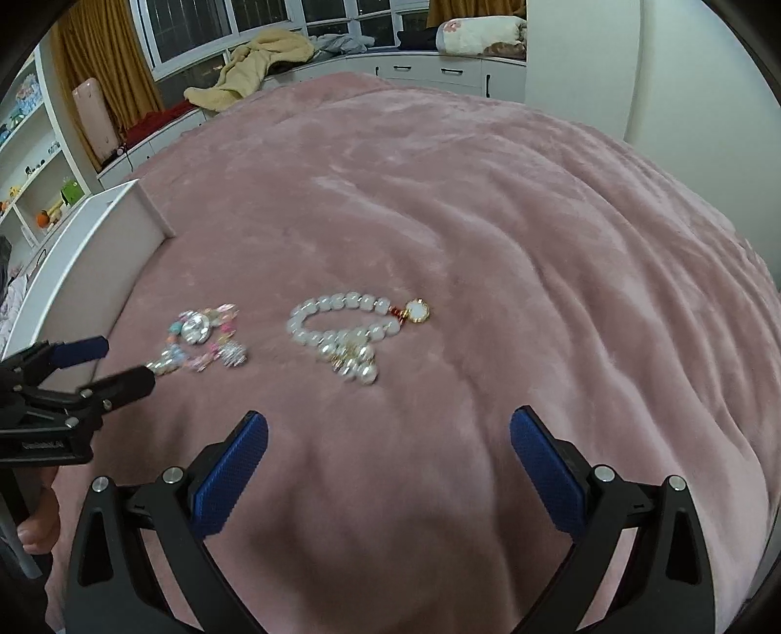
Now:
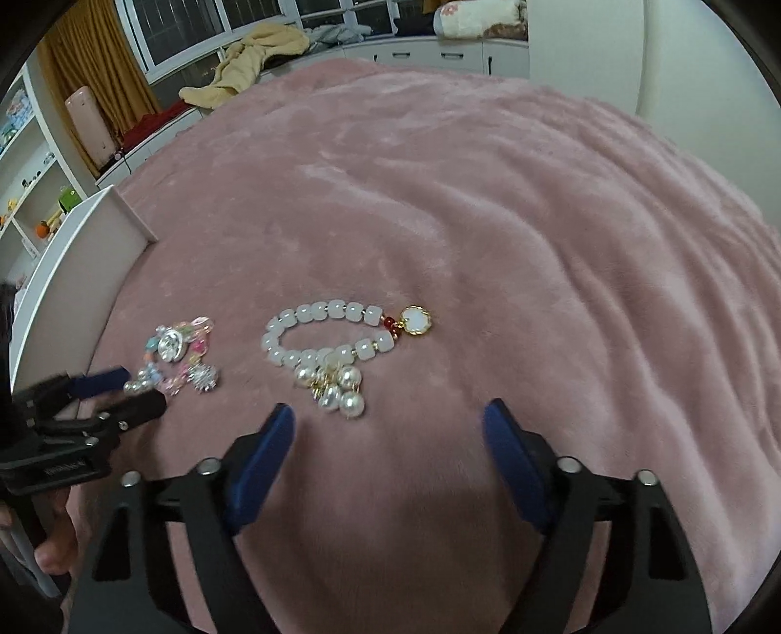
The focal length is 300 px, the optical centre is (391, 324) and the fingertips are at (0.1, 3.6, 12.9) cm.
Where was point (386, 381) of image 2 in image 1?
[394, 356]
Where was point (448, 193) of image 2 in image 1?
[446, 211]
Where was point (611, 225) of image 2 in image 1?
[579, 239]
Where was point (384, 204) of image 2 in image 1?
[391, 216]
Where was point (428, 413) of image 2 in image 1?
[427, 381]
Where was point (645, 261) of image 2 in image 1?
[607, 268]
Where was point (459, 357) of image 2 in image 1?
[451, 339]
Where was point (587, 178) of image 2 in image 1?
[562, 199]
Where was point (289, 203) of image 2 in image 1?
[305, 210]
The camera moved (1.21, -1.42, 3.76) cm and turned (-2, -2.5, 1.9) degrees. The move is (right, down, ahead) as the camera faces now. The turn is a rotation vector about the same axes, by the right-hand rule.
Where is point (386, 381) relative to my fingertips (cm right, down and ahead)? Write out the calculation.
Same point in image 1: (394, 356)
Lens distortion: small
Corrected for the turn = (394, 356) rotated by (2, 2.5, -1.9) degrees = (408, 345)
Parallax in y = 345 − 381 = -36 px
Pixels from centre = 345 − 324 = 21 px
Depth = (focal length × move down − pixels from centre × move ahead) / parallax = (300 × (-1.42) − 21 × 3.76) / (-36) = (-426 − 78.96) / (-36) = -504.96 / (-36) = 14.0 cm
Right of the camera = (x − centre x) × depth / focal length = (386 − 391) × 14.0 / 300 = -0.2 cm
Down from the camera = (y − centre y) × depth / focal length = (381 − 324) × 14.0 / 300 = 2.7 cm
From the fingertips = (right, down, depth) − fingertips = (-0.2, 2.7, 14.0) − (0.1, 3.6, 12.9) = (-0.3, -0.9, 1.1) cm
Between the fingers? maybe
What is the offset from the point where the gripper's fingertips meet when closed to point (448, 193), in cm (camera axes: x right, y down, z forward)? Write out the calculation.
Same point in image 1: (446, 211)
Lens distortion: small
Corrected for the turn = (446, 211) rotated by (2, 2.5, -1.9) degrees = (456, 196)
Parallax in x = 456 − 448 = 8 px, too small to triangulate
Depth ≈ 19.5 cm
Right of the camera ≈ 4.0 cm
Down from the camera ≈ -9.2 cm
From the fingertips = (right, down, depth) − fingertips = (4.0, -9.2, 19.5) − (0.1, 3.6, 12.9) = (3.9, -12.8, 6.6) cm
Between the fingers? no
